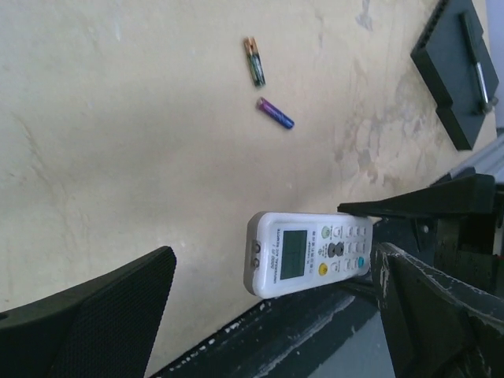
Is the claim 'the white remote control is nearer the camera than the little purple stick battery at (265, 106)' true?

yes

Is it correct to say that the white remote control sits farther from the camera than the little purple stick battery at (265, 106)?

no

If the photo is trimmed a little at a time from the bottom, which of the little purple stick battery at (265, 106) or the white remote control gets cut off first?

the white remote control

